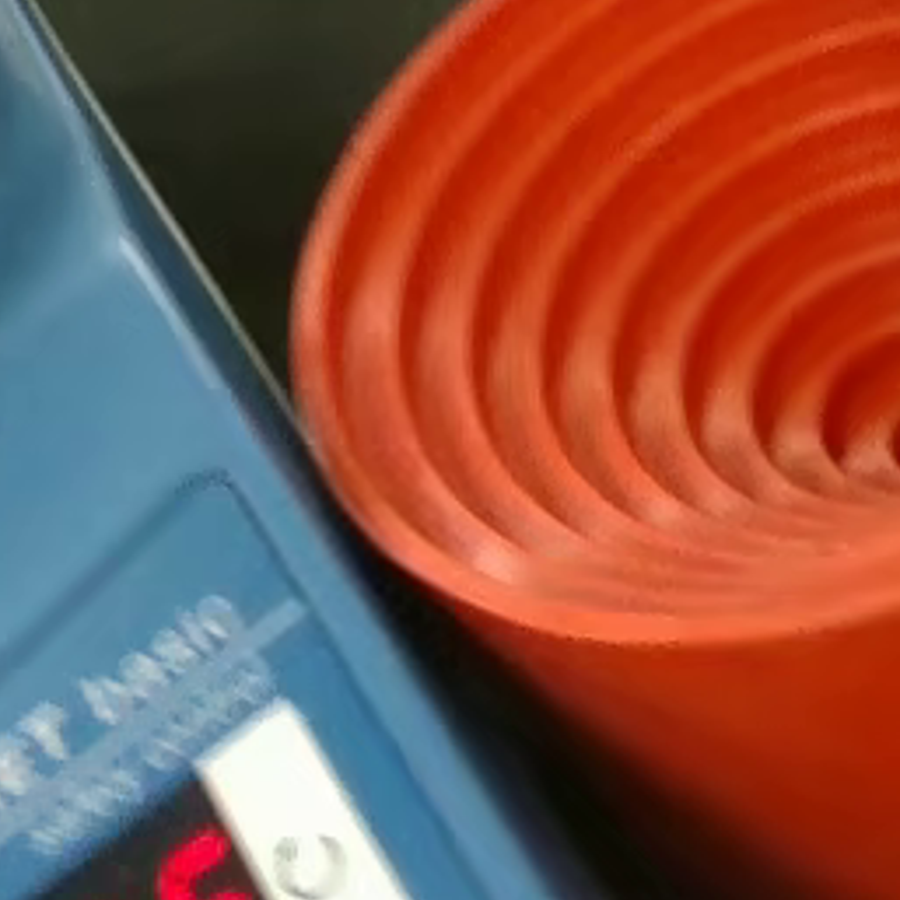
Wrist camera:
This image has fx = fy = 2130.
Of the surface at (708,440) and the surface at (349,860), the surface at (708,440) is lower.
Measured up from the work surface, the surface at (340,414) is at 4.7 cm.
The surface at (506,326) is 3.4 cm above the work surface.
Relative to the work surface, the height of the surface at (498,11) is 4.8 cm.
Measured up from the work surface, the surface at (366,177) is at 4.7 cm.
